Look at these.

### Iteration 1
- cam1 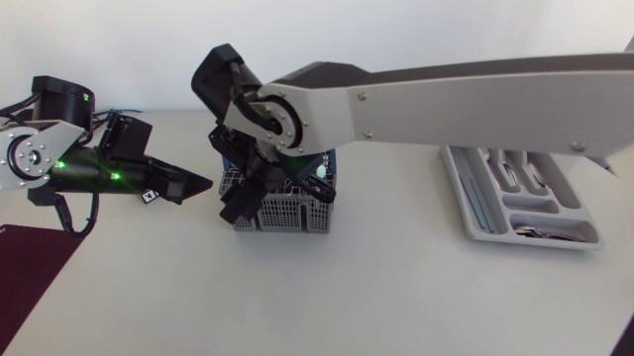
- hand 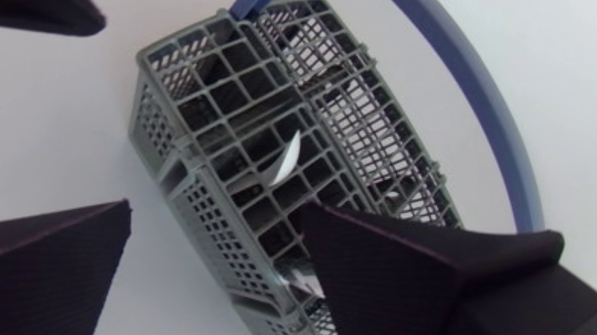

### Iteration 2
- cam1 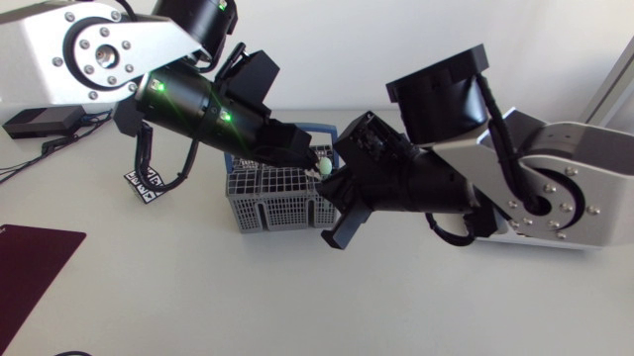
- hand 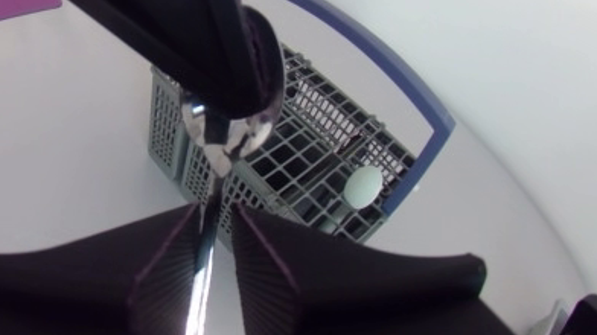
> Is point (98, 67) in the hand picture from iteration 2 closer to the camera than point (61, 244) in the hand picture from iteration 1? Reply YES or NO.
NO
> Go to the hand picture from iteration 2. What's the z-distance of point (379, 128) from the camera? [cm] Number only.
32.1
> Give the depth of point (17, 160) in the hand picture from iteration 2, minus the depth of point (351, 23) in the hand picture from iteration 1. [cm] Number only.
-15.0
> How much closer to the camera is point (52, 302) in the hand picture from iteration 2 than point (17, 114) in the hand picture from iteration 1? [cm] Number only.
17.2
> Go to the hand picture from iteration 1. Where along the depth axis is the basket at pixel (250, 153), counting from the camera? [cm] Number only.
17.5
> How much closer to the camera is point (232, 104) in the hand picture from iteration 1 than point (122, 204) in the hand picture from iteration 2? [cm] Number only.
13.1
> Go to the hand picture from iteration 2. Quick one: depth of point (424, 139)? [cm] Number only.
55.6
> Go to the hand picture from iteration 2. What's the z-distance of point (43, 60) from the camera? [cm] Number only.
35.9
